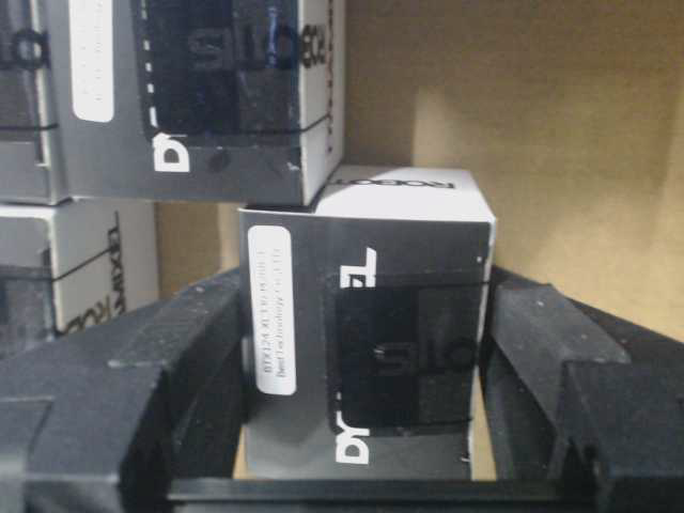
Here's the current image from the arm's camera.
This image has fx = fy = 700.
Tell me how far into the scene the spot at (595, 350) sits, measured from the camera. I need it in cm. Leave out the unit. 9.6
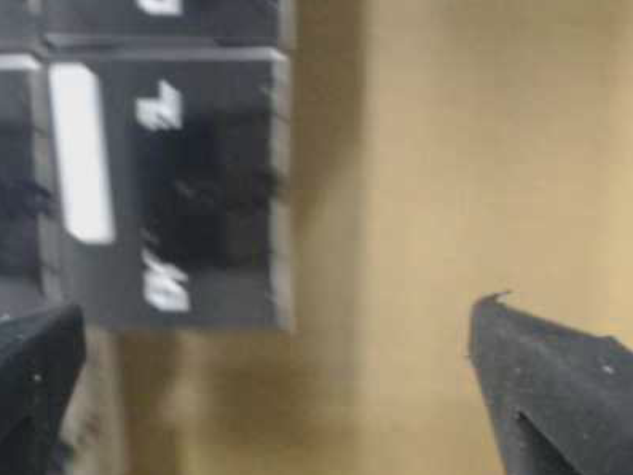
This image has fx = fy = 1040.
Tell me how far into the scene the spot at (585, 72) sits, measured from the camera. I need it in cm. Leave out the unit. 26.1
